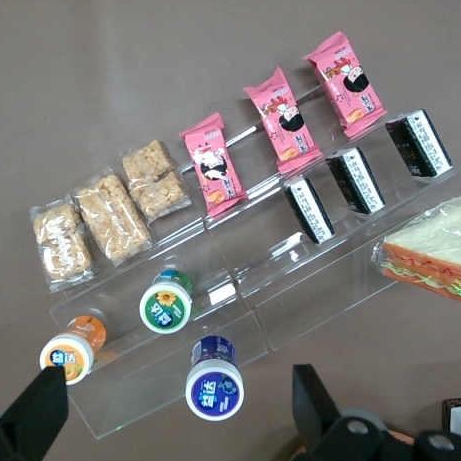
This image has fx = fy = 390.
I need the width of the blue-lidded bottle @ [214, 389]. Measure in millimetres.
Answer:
Approximately 52 millimetres.
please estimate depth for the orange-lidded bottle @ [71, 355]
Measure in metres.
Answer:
The orange-lidded bottle @ [71, 355] sits about 0.419 metres away.
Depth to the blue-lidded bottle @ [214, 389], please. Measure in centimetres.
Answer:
It's roughly 35.8 centimetres from the lens.
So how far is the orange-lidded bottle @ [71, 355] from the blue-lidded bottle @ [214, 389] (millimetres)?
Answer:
I get 167 millimetres.
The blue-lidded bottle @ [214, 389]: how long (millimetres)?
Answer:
I'd put the blue-lidded bottle @ [214, 389] at 91 millimetres.
